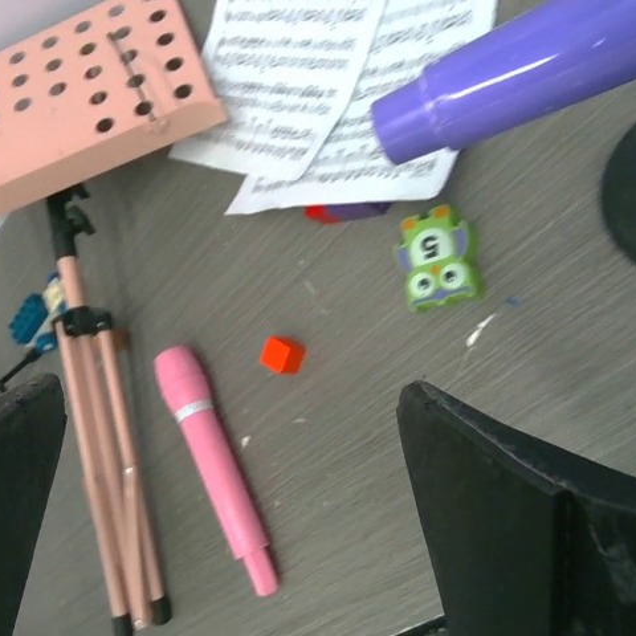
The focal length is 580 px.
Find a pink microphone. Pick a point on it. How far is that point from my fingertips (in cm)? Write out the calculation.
Where the fingertips would meet: at (230, 394), depth ≈ 14.9 cm
Pink microphone: at (180, 376), depth ≈ 53.7 cm
Ahead = object depth - fingertip depth = 53.7 - 14.9 = 38.8 cm
Right of the fingertips ≈ -5.4 cm
Down from the fingertips ≈ 3.0 cm
Straight-line distance = √(ahead² + right² + down²) = √(38.8² + (-5.4)² + 3.0²) = 39.3 cm
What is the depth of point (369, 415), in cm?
45.0
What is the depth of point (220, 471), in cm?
50.9
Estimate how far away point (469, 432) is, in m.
0.108
